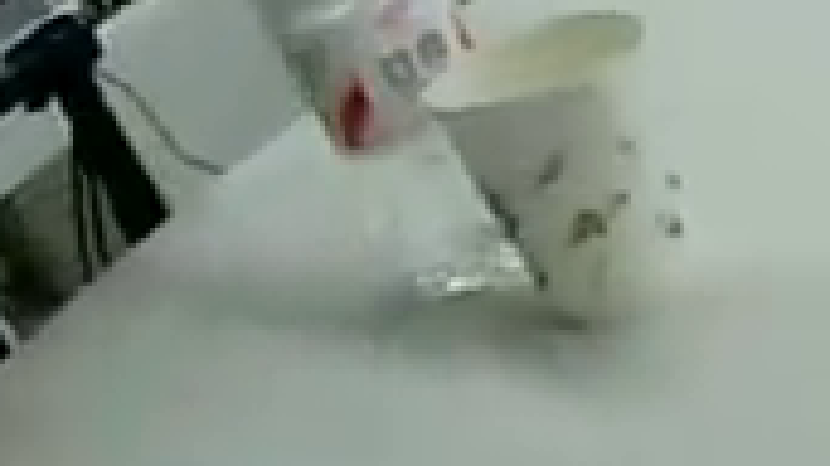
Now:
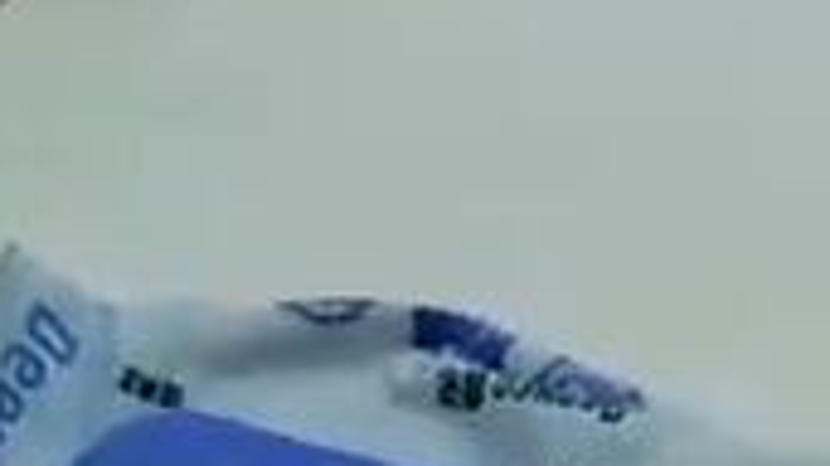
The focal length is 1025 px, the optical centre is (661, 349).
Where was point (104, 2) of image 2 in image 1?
out of view
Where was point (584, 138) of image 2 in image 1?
out of view
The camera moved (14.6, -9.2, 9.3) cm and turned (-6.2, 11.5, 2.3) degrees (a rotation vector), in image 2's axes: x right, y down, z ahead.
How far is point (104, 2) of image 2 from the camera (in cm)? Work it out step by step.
In image 1: out of view, so can't triangulate
Depth by eye ≈ 48.3 cm
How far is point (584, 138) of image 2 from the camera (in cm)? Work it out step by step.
In image 1: out of view, so can't triangulate
Depth by eye ≈ 25.6 cm
